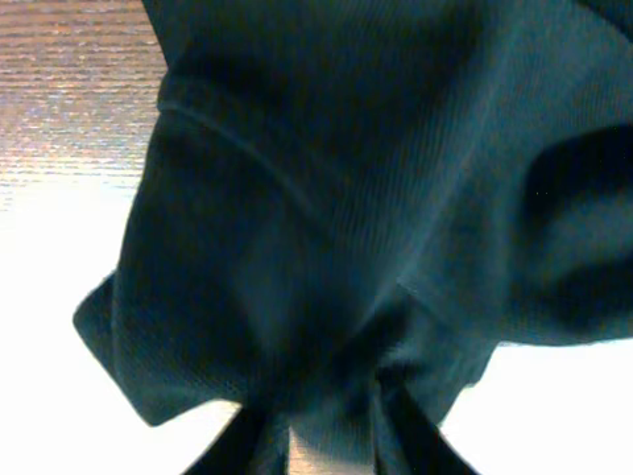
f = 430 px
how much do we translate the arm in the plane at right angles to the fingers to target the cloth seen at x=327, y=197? 0.1 centimeters left; 3.1 centimeters up
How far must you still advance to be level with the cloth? 3.9 centimeters
